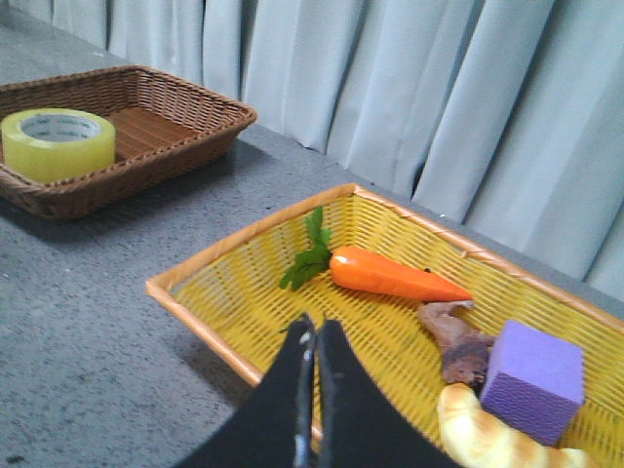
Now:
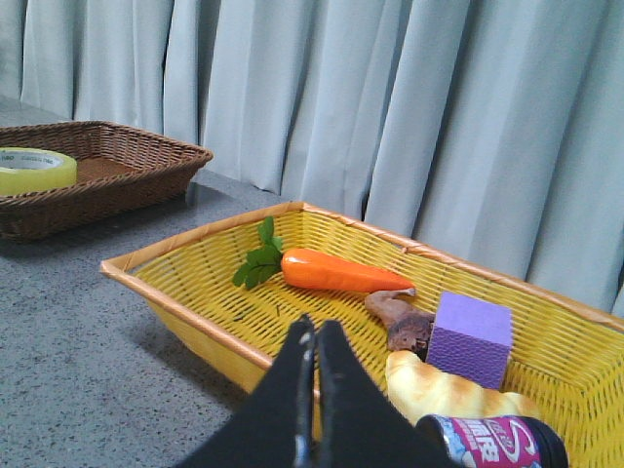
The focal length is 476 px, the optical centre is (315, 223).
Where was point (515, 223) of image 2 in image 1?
[587, 217]
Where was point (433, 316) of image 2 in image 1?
[492, 340]
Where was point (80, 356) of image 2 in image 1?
[124, 374]
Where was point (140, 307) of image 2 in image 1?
hidden
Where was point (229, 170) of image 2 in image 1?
[272, 121]
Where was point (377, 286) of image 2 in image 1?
[432, 296]
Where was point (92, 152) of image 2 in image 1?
[129, 101]
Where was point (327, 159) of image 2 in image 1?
[380, 125]
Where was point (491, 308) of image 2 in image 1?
[561, 347]
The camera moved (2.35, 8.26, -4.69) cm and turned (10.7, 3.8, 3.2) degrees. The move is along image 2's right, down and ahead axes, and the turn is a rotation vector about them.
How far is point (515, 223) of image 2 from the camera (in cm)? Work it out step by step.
Match in image 1: (587, 217)
Lens distortion: small
Corrected for the turn = (587, 217) rotated by (-10.7, -3.8, -3.2) degrees = (551, 291)
Shift in y = 291 - 223 = 68 px
Pixels from centre = 291 - 223 = 68 px
Depth = (focal length * move down - pixels from centre * move ahead) / shift = (476 * 8.26 - 68 * (-4.69)) / 68 = (3931.76 - (-318.92)) / 68 = 4250.68 / 68 = 62.5 cm
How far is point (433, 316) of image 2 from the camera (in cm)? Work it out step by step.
Match in image 1: (492, 340)
Lens distortion: small
Corrected for the turn = (492, 340) rotated by (-10.7, -3.8, -3.2) degrees = (476, 426)
Shift in y = 426 - 316 = 110 px
Pixels from centre = 426 - 223 = 203 px
Depth = (focal length * move down - pixels from centre * move ahead) / shift = (476 * 8.26 - 203 * (-4.69)) / 110 = (3931.76 - (-952.07)) / 110 = 4883.83 / 110 = 44.4 cm
